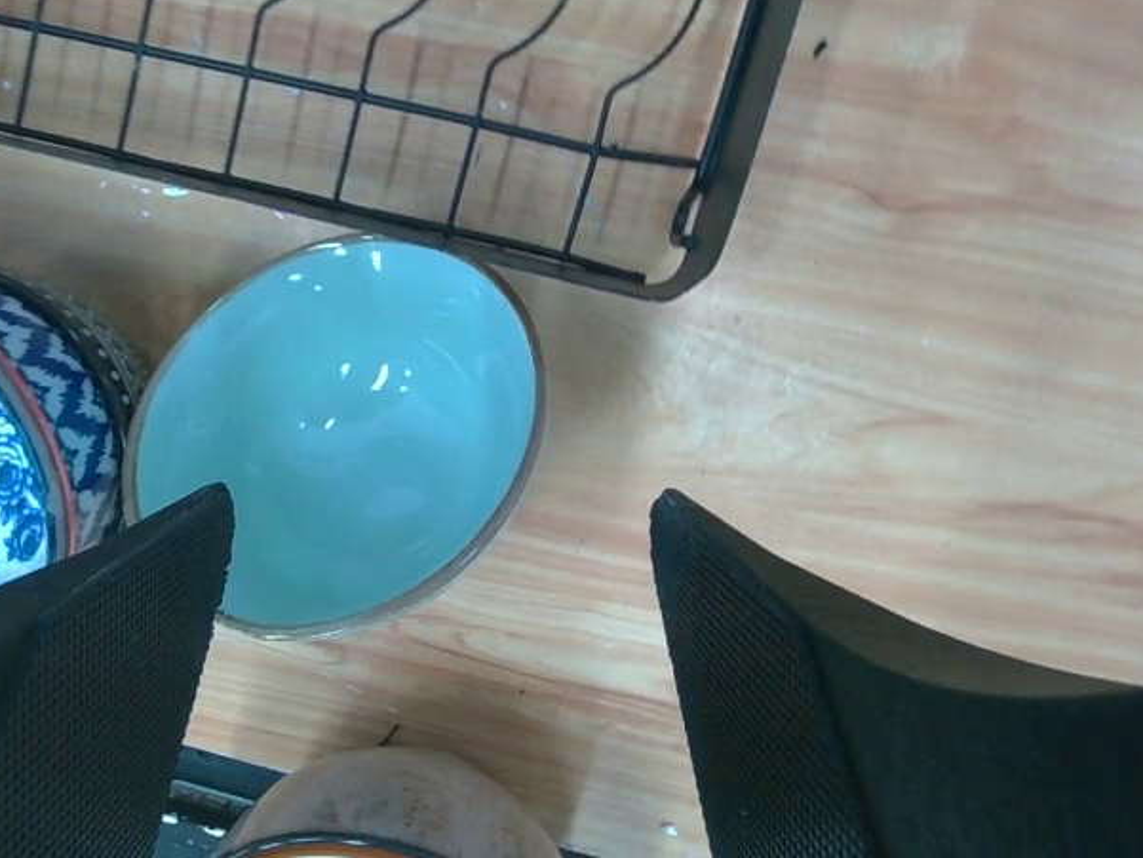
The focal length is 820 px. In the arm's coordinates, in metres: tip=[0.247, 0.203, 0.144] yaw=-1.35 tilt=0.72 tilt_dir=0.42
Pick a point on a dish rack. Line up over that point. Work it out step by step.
Dish rack: at (493, 101)
Going straight down, the gripper lands at: (520, 393)
Gap right in the image ≈ -0.010 m
Gap up in the image ≈ 0.093 m
Image right, in the arm's axes = (cos(yaw), sin(yaw)) = (cos(-1.35), sin(-1.35)) = (0.219, -0.976)
Image up, in the arm's axes = (-sin(yaw), cos(yaw)) = (0.976, 0.219)
Move = gap right × image right + gap up × image up = -0.010 × (0.219, -0.976) + 0.093 × (0.976, 0.219) = (0.089, 0.030) m
New position = tip + move = (0.247, 0.203) + (0.089, 0.030) = (0.336, 0.233) m
Distance to move = √(0.089² + 0.030²) = 0.094 m
Lined up before the move (within 0.02 m)? 0.094 ≥ 0.02, so no
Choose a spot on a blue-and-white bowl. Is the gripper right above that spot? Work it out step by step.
Blue-and-white bowl: at (33, 345)
Going straight down, the gripper lands at: (520, 393)
Gap right in the image ≈ -0.117 m
Gap up in the image ≈ 0.022 m
Image right, in the arm's axes = (cos(yaw), sin(yaw)) = (cos(-1.35), sin(-1.35)) = (0.219, -0.976)
Image up, in the arm's axes = (-sin(yaw), cos(yaw)) = (0.976, 0.219)
Move = gap right × image right + gap up × image up = -0.117 × (0.219, -0.976) + 0.022 × (0.976, 0.219) = (-0.004, 0.119) m
New position = tip + move = (0.247, 0.203) + (-0.004, 0.119) = (0.243, 0.322) m
Distance to move = √((-0.004)² + 0.119²) = 0.119 m
Lined up (within 0.02 m)? 0.119 ≥ 0.02, so no
